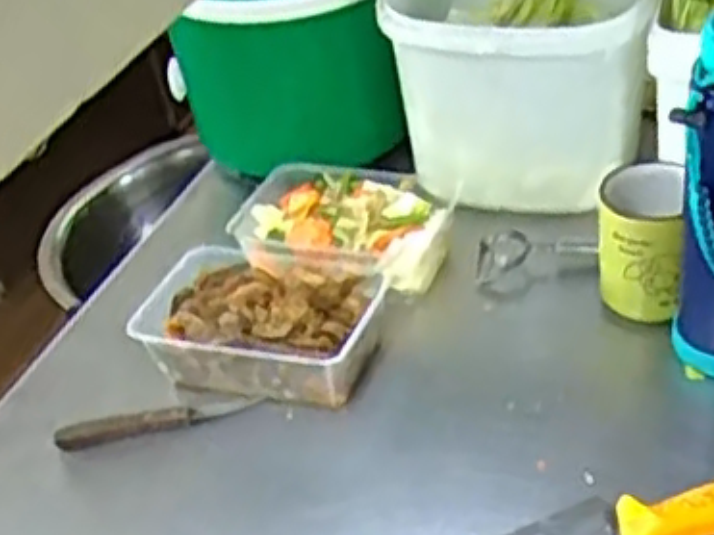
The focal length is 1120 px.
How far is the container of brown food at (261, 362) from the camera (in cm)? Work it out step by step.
Edge pixels: (143, 301), (371, 358)
Actual size ≈ 17.6 cm
Apparent size = √((371 - 143)² + (358 - 301)²) = 235 px
Distance from the camera = focal length · actual size / apparent size = 1120 · 17.6 / 235 = 83.9 cm
